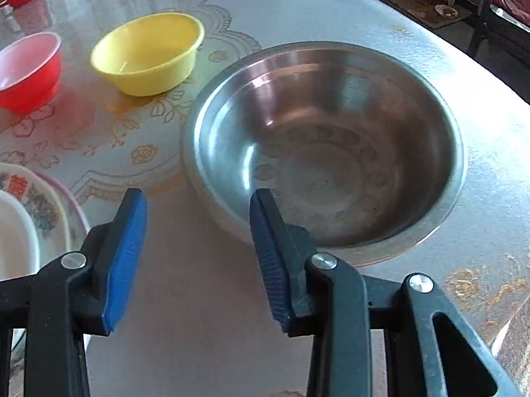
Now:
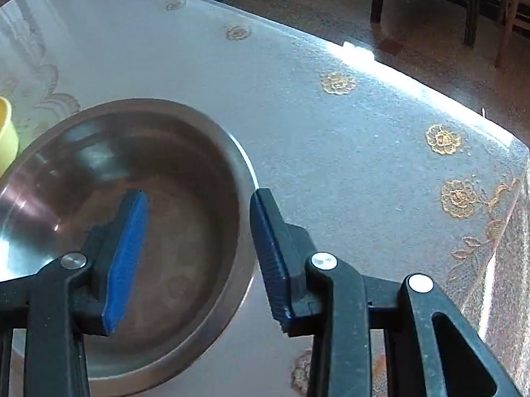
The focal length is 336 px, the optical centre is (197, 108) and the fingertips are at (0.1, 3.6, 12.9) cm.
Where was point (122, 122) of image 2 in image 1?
[349, 61]
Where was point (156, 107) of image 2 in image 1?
[388, 58]
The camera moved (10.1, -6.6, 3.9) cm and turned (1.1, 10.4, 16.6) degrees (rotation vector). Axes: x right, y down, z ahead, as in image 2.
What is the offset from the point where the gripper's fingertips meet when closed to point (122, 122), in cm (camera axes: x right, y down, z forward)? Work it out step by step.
Match in image 1: (349, 61)
Lens distortion: too large to triangulate
Depth: about 21.5 cm
Right of the camera = (x - centre x) * depth / focal length = (122 - 197) * 21.5 / 336 = -4.8 cm
Down from the camera = (y - centre y) * depth / focal length = (122 - 108) * 21.5 / 336 = 0.9 cm
Offset = (right, down, depth) - fingertips = (-4.8, 0.9, 21.5) - (0.1, 3.6, 12.9) = (-4.9, -2.7, 8.6) cm
Between the fingers? no
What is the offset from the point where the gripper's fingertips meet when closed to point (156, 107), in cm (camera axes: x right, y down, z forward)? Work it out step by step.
Match in image 1: (388, 58)
Lens distortion: too large to triangulate
Depth: about 20.7 cm
Right of the camera = (x - centre x) * depth / focal length = (156 - 197) * 20.7 / 336 = -2.5 cm
Down from the camera = (y - centre y) * depth / focal length = (107 - 108) * 20.7 / 336 = -0.1 cm
Offset = (right, down, depth) - fingertips = (-2.5, -0.1, 20.7) - (0.1, 3.6, 12.9) = (-2.6, -3.7, 7.8) cm
Between the fingers? no
